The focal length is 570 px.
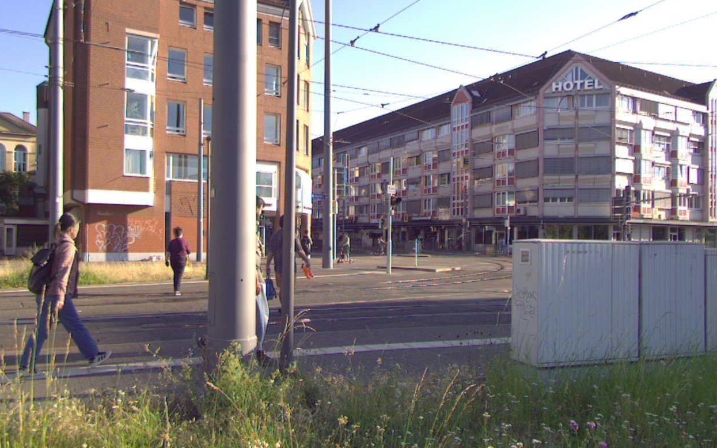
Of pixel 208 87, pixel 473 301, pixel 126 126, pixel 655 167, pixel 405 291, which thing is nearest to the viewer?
pixel 208 87

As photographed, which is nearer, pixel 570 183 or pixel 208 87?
pixel 208 87

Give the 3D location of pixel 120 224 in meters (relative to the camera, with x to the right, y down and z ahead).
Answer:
(-14.38, 0.06, 32.99)

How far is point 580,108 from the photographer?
5922 centimetres

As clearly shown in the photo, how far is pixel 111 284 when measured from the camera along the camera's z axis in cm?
1447

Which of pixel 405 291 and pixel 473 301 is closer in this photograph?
pixel 473 301

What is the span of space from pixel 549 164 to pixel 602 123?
608 cm

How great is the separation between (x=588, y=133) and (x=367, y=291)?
51.7m

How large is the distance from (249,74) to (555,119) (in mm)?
60143

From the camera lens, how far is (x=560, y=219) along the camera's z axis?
60358 millimetres

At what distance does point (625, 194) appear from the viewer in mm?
61267

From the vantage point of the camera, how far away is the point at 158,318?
8.93 meters

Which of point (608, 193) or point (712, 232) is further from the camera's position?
point (712, 232)

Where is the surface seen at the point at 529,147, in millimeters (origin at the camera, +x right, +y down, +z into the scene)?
(17811, -7776, 61727)

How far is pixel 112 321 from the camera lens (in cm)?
864

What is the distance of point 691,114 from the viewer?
6942cm

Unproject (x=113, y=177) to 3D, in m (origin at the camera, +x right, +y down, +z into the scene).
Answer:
(-14.29, -2.63, 31.88)

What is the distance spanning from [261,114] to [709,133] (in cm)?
5562

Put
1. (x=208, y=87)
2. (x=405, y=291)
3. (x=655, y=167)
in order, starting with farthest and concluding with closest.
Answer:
(x=655, y=167), (x=405, y=291), (x=208, y=87)

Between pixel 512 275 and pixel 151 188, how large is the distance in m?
31.6

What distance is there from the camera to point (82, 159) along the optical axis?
31724 millimetres

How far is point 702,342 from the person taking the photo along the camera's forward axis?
19.4ft

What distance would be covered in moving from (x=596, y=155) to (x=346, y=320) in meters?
55.7
